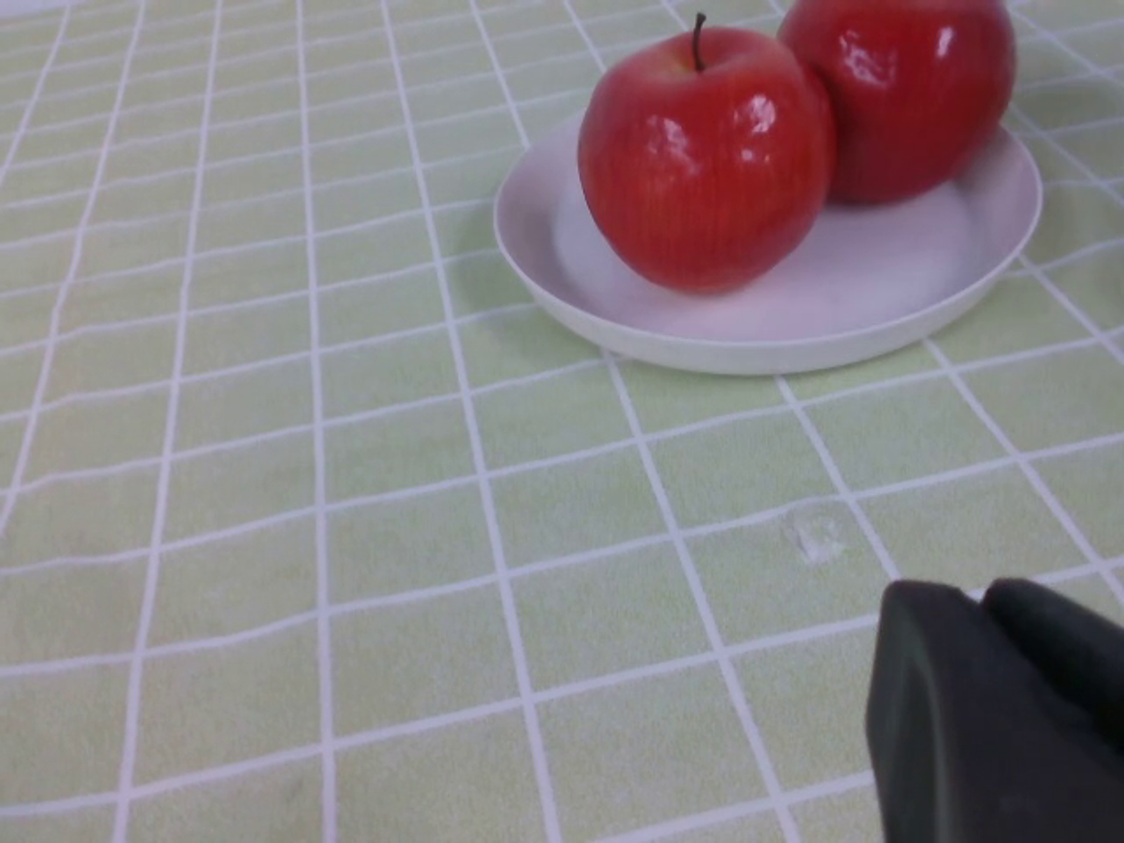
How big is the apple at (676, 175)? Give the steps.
Physical size ≈ 7.8 cm
Edges: (598, 228), (818, 82)
Size in the image = √((818 - 598)² + (228 - 82)²) = 264 px
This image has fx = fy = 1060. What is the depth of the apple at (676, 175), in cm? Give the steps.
Depth = focal length × physical size / size in the image = 1060 × 7.8 / 264 = 31.3 cm
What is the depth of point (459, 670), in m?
0.263
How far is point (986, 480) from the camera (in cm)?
28.4
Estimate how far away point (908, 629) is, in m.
0.102
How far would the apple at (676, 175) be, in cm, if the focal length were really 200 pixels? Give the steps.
Depth = focal length × physical size / size in the image = 200 × 7.8 / 264 = 5.9 cm
